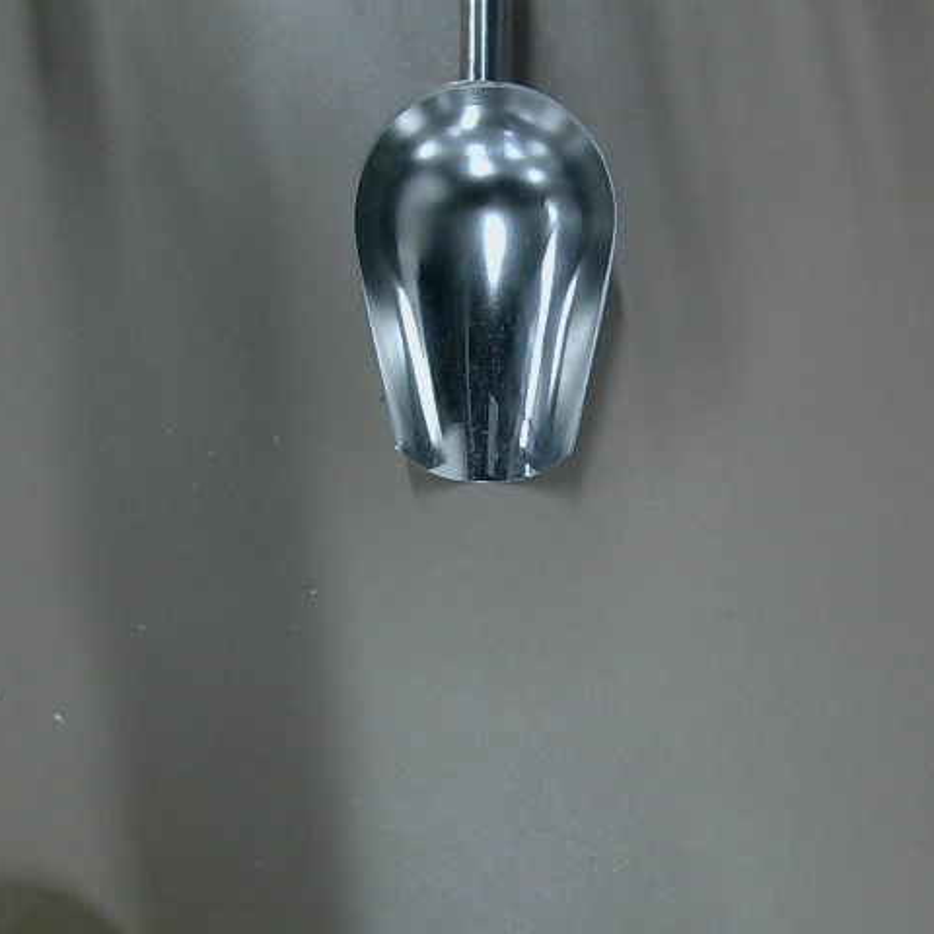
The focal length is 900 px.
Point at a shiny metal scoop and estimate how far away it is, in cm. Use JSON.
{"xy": [487, 195], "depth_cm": 32.6}
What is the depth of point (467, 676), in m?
0.365
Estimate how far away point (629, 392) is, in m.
0.368
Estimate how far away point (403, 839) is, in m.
0.364
